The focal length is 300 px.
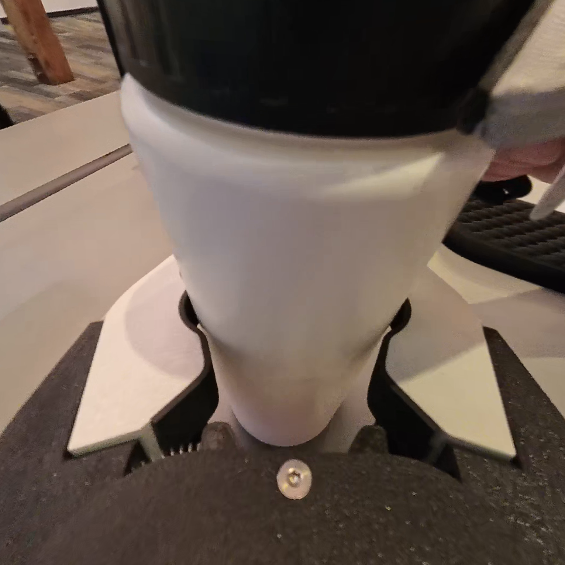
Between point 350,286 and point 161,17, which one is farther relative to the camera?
point 350,286

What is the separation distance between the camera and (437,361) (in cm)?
7.5

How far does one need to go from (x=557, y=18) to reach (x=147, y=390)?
0.292ft

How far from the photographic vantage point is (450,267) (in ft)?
0.948

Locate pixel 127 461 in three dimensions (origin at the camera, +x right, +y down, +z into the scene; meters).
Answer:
(-0.028, 0.033, 0.058)

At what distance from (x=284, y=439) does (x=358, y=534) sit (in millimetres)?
105

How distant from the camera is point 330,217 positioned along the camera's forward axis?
0.046m

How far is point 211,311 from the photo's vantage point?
0.261 ft

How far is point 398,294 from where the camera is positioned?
70 mm

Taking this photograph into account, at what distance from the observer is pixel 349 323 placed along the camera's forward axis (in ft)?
0.234

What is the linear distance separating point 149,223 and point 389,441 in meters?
0.298

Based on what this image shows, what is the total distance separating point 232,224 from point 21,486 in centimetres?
5.8

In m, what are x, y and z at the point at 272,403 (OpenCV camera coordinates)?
(-0.003, 0.043, 0.110)

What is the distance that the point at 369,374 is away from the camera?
21.4 cm

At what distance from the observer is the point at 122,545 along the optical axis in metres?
0.045

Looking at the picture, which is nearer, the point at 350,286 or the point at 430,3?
the point at 430,3

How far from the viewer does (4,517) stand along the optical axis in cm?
5.2

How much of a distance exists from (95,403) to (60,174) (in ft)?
1.263

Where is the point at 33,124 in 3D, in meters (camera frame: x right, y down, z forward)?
(-0.342, -0.219, 0.423)
